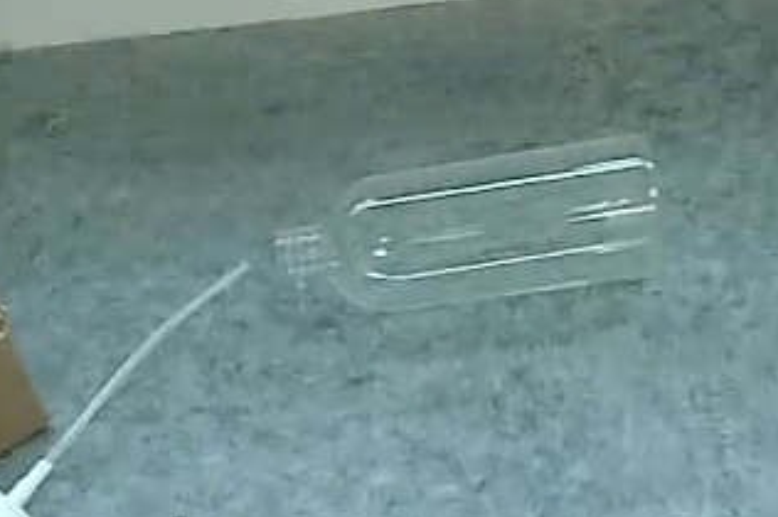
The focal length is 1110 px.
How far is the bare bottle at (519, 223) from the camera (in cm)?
35.5
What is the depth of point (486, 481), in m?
0.29
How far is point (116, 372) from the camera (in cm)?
33.8
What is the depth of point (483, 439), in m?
0.30
